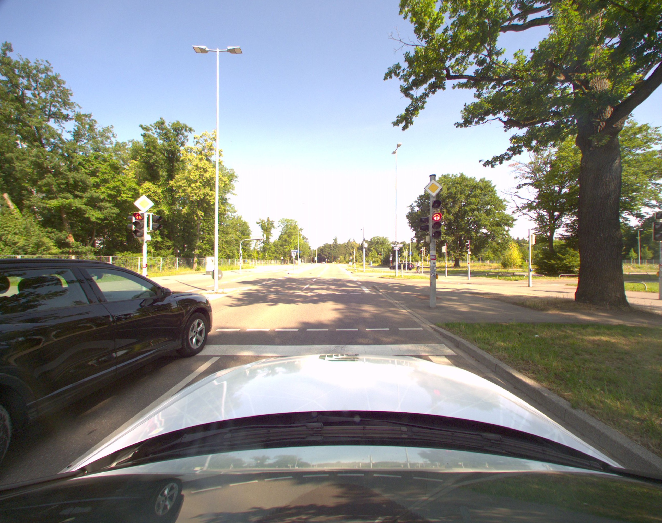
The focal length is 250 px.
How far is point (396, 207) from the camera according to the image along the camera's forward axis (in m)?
23.5

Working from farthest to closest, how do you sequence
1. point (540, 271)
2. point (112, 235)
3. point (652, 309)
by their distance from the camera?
point (112, 235) > point (540, 271) > point (652, 309)

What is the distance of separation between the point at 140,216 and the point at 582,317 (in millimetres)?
39278

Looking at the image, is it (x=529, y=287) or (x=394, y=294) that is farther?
(x=529, y=287)

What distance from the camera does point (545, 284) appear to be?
663 inches

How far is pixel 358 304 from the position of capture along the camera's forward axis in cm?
859

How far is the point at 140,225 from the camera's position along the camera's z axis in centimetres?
2928

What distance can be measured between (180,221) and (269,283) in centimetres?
2584

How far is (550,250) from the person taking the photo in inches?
918

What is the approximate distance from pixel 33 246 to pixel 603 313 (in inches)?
1288

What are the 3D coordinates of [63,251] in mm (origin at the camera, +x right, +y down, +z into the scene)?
(-24944, -807, 22729)

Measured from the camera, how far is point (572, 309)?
6963 millimetres

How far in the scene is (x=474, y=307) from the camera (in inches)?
307

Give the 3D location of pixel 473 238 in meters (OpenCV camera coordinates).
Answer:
(27.05, -4.24, 48.47)

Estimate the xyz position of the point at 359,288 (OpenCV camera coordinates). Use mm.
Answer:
(1335, 1585, 13964)

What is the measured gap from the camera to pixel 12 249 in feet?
59.6

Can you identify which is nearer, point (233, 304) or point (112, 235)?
point (233, 304)

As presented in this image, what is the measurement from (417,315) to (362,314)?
1495 millimetres

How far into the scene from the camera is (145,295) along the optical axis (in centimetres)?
341

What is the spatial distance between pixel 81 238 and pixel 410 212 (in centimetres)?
5355

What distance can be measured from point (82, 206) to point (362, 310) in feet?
91.1

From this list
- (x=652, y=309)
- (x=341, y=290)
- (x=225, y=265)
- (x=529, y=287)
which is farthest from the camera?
(x=225, y=265)

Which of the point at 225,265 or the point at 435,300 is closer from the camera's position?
the point at 435,300
